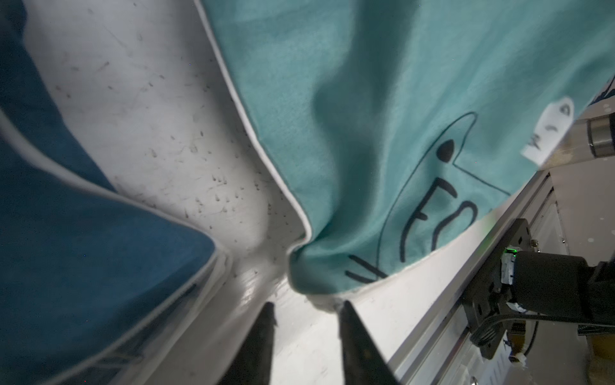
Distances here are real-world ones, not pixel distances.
> dist the spot at (461, 95) to the spot at (98, 292)? Round it. Tell me briefly.
Estimated: 7 in.
> dist the spot at (161, 249) to the spot at (247, 312)? Round it. Tell me briefly.
Estimated: 2 in.
> dist the spot at (395, 139) to the spot at (504, 69)? Round it. Tell me briefly.
Estimated: 3 in.
> Say the depth of the spot at (461, 95). Round it. Answer in a sentence.
I'd estimate 4 in.
